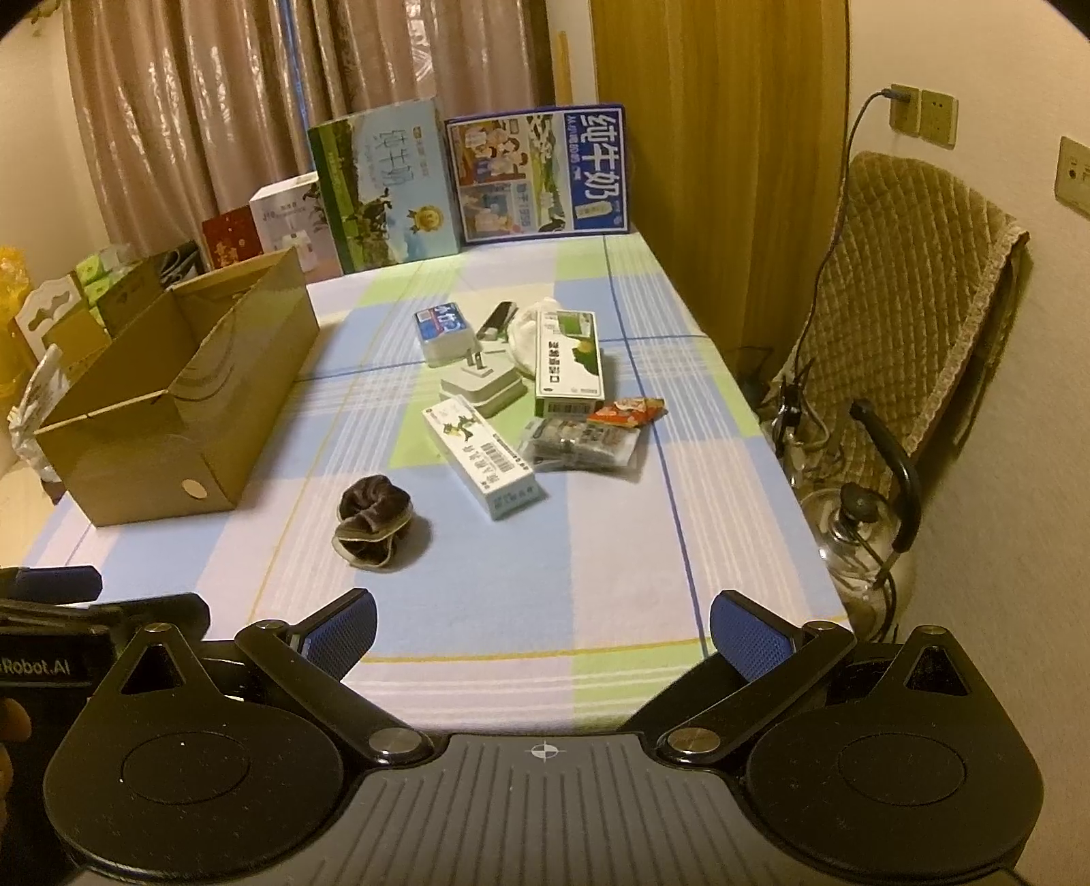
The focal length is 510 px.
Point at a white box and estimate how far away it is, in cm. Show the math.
Position in the image: (490, 469)
Opposite edges: (458, 473), (501, 438)
Apparent span = √((501 − 458)² + (473 − 438)²) = 55 px
Real span ≈ 4.2 cm
Depth = focal length × real span / apparent span = 510 × 4.2 / 55 = 38.9 cm
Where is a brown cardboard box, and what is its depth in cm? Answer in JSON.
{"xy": [164, 426], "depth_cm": 32.6}
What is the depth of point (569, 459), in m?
0.385
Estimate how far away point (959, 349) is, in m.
0.517
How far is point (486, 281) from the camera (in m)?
0.687
